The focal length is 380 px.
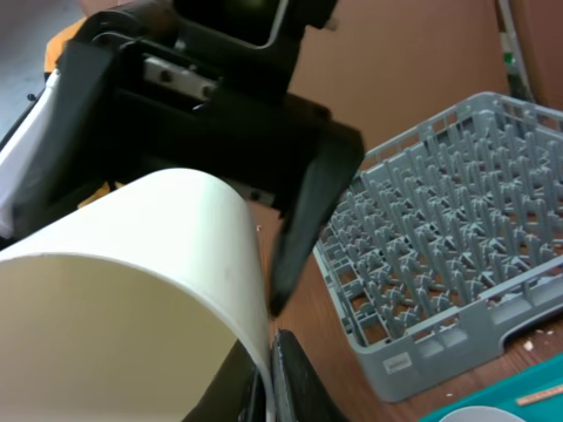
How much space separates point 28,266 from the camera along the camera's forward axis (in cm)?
9.3

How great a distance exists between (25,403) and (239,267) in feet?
0.223

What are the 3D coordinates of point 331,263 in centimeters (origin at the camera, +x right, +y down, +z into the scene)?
(9.8, 10.4, 76.4)

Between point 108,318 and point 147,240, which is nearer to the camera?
point 147,240

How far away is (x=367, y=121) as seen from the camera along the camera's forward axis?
3.128ft

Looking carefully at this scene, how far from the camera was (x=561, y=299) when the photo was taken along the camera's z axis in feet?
1.541

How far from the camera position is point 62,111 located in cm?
12.5

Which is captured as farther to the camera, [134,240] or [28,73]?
[28,73]

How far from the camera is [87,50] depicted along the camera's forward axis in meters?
0.139

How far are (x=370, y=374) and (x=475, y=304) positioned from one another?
157mm

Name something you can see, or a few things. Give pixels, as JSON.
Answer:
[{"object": "cup", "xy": [129, 281]}]

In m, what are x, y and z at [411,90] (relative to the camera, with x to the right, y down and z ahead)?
(0.317, -0.295, 0.942)

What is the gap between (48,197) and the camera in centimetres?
11.9

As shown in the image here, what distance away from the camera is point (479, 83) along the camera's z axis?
3.166 feet

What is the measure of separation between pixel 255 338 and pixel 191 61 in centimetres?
13.3

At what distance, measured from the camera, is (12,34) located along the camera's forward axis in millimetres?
3733

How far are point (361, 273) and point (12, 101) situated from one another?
461.2 centimetres
